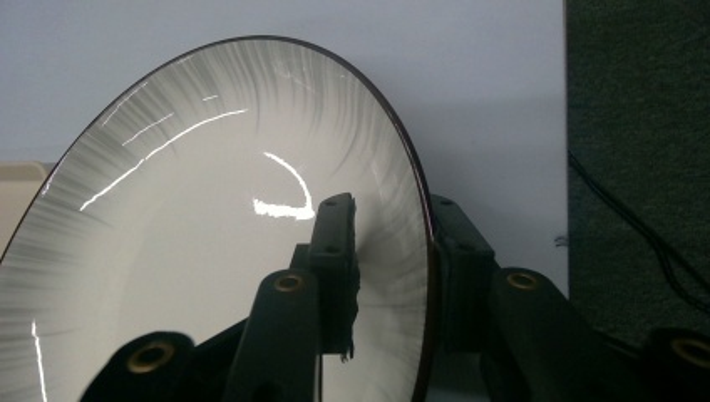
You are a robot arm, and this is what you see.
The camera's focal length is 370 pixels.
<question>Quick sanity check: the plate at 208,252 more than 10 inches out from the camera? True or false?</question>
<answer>false</answer>
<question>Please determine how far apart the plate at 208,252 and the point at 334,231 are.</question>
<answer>3.4 inches</answer>
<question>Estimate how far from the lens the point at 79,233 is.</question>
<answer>6.4 inches</answer>
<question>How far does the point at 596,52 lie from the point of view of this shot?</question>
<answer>32.0 inches</answer>
